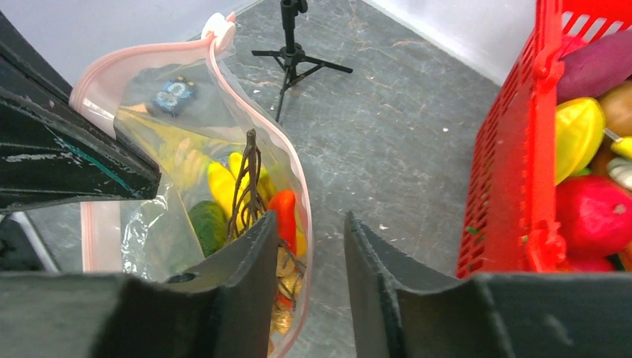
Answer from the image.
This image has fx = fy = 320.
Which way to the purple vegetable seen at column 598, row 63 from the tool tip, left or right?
right

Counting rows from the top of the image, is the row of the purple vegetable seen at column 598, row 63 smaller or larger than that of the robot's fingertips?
smaller

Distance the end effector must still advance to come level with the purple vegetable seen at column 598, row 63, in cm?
17.3 centimeters

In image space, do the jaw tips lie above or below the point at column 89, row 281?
above

